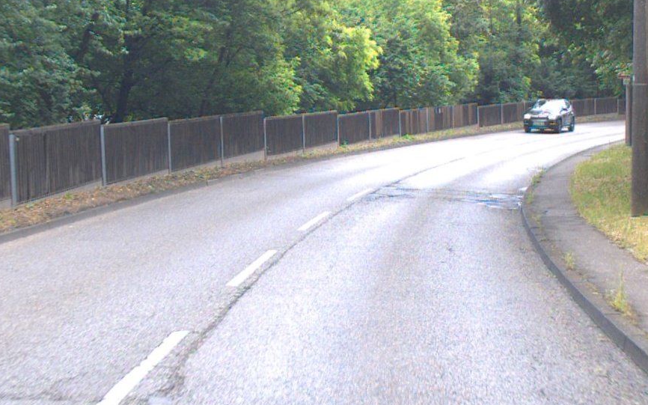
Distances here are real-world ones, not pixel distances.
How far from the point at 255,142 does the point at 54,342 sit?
74.6ft

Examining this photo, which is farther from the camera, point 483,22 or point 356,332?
point 483,22

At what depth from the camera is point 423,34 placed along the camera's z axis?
55.2 metres

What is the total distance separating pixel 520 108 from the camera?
213 ft

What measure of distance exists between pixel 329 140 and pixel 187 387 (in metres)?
31.8

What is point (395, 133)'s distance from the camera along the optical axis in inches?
1845

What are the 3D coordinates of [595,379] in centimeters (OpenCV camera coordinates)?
(175, 108, 781)

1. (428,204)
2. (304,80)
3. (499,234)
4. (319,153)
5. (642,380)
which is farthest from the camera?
(304,80)

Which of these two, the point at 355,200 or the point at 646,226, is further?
the point at 355,200

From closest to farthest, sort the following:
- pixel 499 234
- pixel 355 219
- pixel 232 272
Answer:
pixel 232 272, pixel 499 234, pixel 355 219

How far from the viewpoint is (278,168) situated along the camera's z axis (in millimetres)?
31670

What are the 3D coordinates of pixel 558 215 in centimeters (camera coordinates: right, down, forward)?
(381, 20, 1961)

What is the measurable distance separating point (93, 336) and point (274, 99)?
1162 inches

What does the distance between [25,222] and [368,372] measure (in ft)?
30.5

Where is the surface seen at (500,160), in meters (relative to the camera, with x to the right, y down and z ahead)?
(5.72, -1.29, 39.21)

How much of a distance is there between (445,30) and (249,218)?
38437 mm

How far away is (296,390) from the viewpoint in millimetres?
7314

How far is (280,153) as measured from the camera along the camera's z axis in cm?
3383

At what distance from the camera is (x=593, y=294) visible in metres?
10.9

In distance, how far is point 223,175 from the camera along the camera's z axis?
26.9 meters

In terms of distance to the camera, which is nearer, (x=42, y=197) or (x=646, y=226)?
(x=646, y=226)

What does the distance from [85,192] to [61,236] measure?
364 centimetres

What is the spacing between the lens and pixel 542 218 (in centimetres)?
1882
